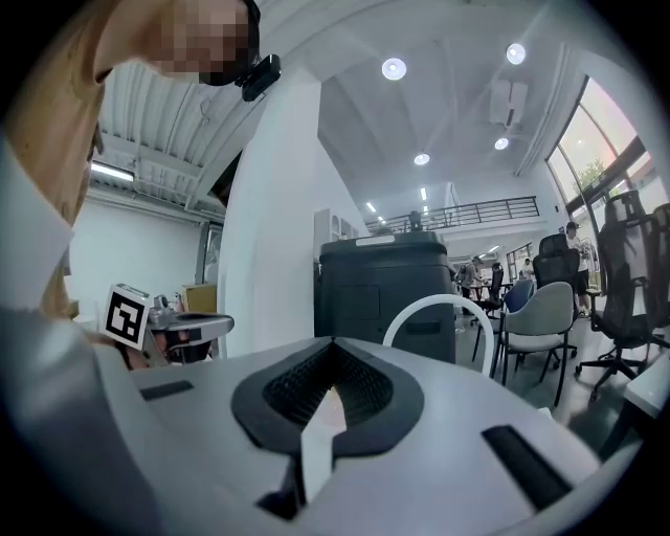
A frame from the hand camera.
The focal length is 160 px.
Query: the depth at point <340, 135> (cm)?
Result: The camera is 372cm from point <340, 135>.
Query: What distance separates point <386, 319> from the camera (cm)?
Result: About 51cm from the camera.
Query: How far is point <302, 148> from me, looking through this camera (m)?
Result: I'd say 0.61m.
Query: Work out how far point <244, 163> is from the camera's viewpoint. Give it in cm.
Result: About 124cm.
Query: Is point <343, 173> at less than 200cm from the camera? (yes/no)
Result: No.
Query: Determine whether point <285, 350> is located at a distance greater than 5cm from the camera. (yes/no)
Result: Yes.
